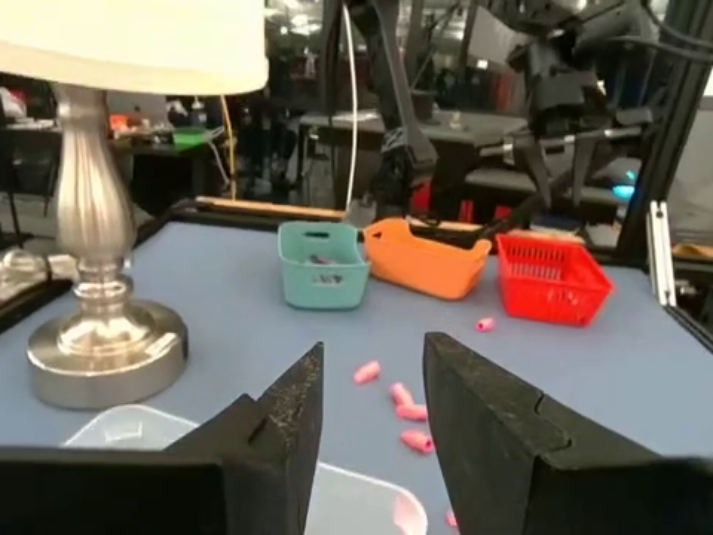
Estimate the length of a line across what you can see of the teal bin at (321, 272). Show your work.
Physical size ≈ 9.5 cm
Edge pixels: (281, 266), (369, 266)
Apparent size = 369 - 281 = 88 px
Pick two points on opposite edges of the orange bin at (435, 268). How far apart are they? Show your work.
Physical size ≈ 14.7 cm
Edge pixels: (365, 244), (480, 273)
Apparent size = √((480 - 365)² + (273 - 244)²) = 119 px
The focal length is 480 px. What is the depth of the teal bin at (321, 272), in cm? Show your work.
Depth = focal length · physical size / apparent size = 480 · 9.5 / 88 = 51.8 cm
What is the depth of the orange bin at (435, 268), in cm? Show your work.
Depth = focal length · physical size / apparent size = 480 · 14.7 / 119 = 59.3 cm
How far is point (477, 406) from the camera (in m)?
0.08
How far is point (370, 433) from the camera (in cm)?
36.6
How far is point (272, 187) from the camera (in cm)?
348.5
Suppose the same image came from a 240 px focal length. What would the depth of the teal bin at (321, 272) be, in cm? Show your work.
Depth = focal length · physical size / apparent size = 240 · 9.5 / 88 = 25.9 cm
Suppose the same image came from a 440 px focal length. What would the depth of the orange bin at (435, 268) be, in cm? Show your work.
Depth = focal length · physical size / apparent size = 440 · 14.7 / 119 = 54.4 cm
